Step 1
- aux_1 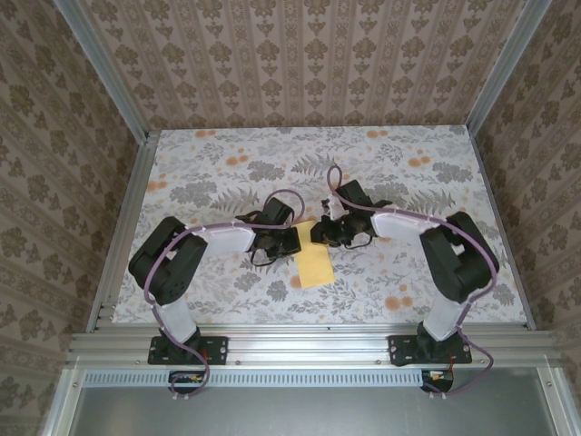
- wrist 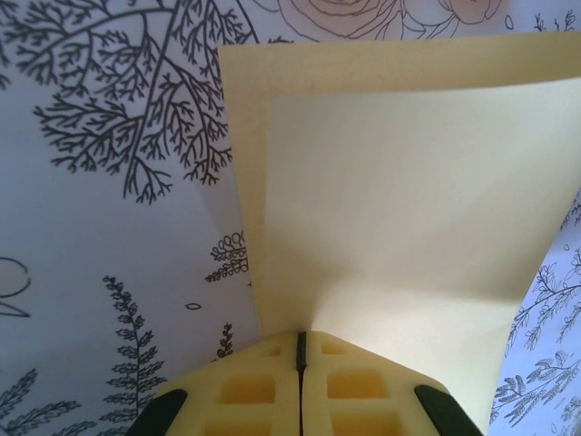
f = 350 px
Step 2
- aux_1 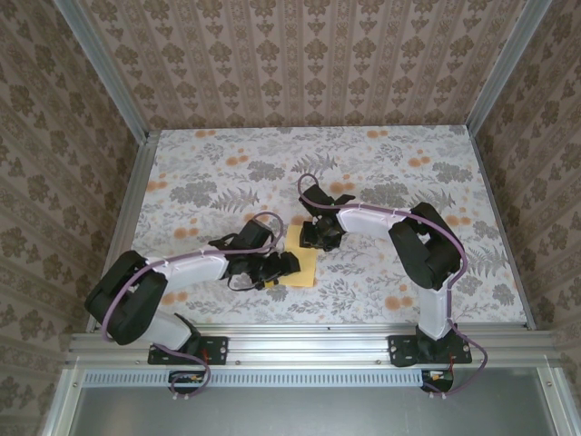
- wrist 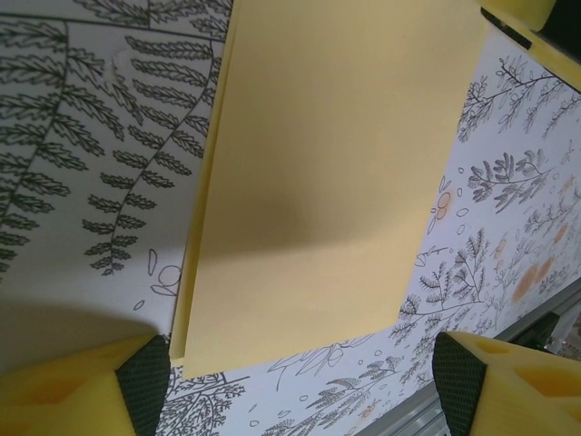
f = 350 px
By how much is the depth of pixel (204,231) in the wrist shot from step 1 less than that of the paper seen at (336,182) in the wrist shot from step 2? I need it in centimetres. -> 3.6 centimetres.
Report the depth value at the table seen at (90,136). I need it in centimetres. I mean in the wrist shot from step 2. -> 6.5 centimetres.
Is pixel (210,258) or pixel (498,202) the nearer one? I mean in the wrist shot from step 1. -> Pixel (210,258).
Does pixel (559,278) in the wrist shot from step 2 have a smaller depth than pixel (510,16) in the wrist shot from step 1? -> Nope.
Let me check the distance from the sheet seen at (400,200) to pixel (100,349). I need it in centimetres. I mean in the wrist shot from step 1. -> 7.7 centimetres.
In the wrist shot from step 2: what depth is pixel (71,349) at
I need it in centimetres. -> 7.9 centimetres.
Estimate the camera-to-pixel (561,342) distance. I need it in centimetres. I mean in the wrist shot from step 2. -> 57.5 centimetres.
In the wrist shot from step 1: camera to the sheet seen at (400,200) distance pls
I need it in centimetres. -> 9.2 centimetres.
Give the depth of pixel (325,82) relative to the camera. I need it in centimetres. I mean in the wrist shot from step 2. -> 9.2 centimetres.
